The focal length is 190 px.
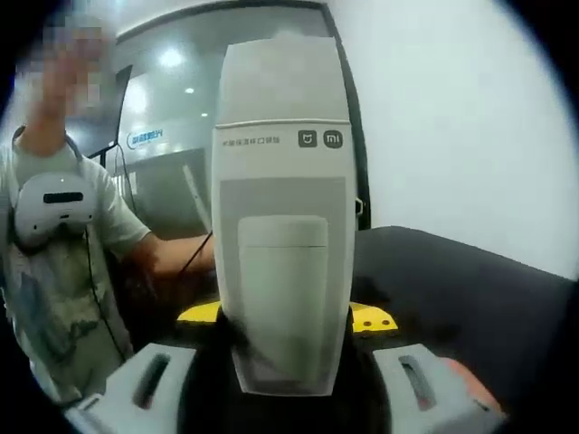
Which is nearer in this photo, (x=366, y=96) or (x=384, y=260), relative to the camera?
(x=384, y=260)

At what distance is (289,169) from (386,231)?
64.4cm

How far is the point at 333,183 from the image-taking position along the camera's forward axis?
0.259ft

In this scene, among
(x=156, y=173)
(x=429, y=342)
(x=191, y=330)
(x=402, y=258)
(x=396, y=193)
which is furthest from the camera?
(x=156, y=173)

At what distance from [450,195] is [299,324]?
599 millimetres

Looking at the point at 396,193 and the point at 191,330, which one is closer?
the point at 191,330

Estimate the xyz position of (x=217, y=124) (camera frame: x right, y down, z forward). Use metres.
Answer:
(-0.034, -0.044, 0.080)

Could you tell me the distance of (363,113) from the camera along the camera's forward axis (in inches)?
31.37

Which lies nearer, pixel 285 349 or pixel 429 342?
pixel 285 349

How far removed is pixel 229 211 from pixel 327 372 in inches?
4.27

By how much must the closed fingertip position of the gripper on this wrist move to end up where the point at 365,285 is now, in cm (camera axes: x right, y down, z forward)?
(12.2, 6.4, 16.9)

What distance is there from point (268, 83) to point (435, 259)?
1.497 feet

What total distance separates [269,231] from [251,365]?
0.083 metres

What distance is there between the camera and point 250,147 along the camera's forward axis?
0.079 m

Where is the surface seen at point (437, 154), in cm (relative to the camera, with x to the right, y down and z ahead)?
(46.9, -19.5, 44.1)

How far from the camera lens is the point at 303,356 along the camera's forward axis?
84 millimetres

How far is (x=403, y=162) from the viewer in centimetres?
61.6

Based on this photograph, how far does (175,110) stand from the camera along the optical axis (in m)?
0.725

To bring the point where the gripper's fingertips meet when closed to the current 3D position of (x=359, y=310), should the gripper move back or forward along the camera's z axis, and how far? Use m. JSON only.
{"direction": "back", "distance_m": 0.038}

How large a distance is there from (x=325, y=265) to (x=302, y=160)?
0.047m

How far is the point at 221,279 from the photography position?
8.6 cm

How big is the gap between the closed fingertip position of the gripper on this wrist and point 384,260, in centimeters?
33.1

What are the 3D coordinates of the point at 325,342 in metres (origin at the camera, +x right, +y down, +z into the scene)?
(0.019, 0.066, 0.083)

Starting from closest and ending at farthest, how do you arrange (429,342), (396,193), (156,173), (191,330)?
(191,330), (429,342), (396,193), (156,173)

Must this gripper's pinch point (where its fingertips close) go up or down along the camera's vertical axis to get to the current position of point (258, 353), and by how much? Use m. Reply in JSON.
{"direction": "down", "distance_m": 0.021}

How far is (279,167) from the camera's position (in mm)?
79

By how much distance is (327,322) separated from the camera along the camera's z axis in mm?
82
